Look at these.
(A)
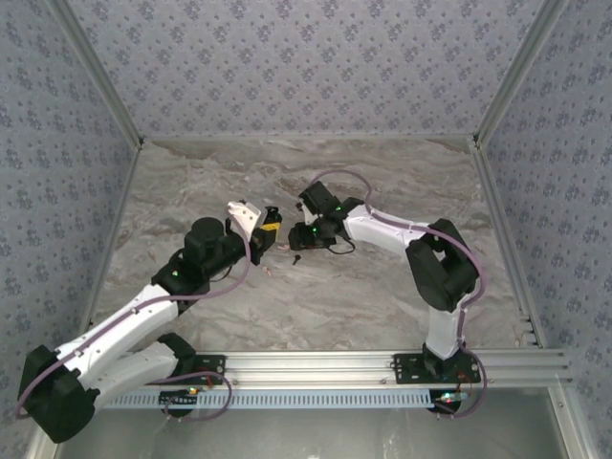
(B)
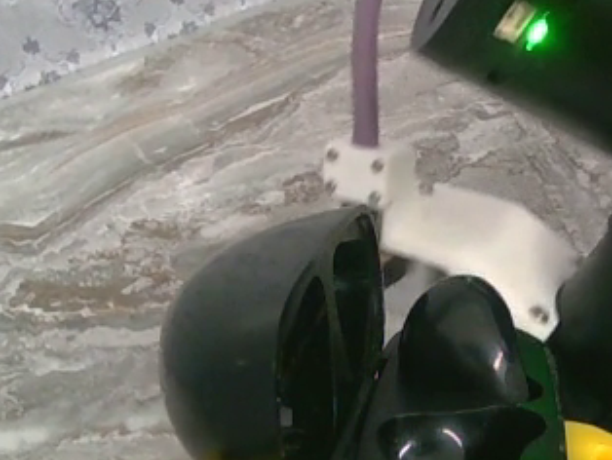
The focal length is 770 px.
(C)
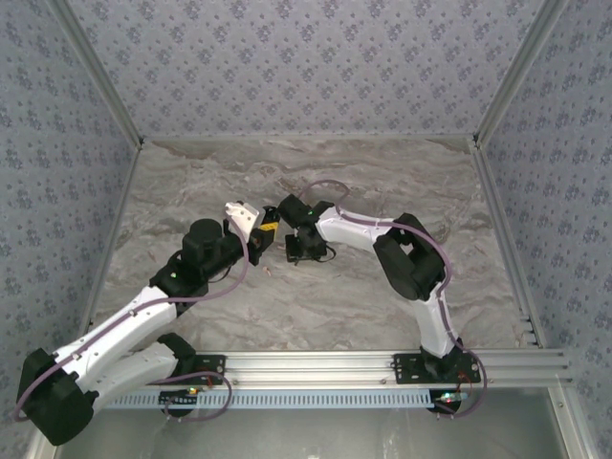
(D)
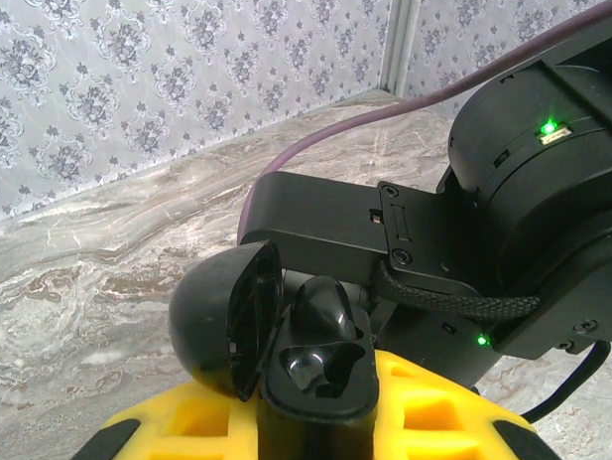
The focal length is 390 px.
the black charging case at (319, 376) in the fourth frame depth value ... 7.1 cm.
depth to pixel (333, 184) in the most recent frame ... 15.4 cm.
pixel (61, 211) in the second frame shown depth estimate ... 48.0 cm.
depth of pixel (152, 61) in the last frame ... 52.8 cm.
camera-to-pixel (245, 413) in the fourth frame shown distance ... 6.5 cm.
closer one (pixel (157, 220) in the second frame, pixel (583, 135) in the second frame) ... Pixel (583, 135) in the second frame.
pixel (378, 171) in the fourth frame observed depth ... 58.7 cm.
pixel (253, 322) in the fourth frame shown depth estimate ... 7.8 cm.
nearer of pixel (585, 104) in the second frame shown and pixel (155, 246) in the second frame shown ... Pixel (585, 104) in the second frame shown.
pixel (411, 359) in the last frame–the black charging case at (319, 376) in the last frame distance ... 10.6 cm.
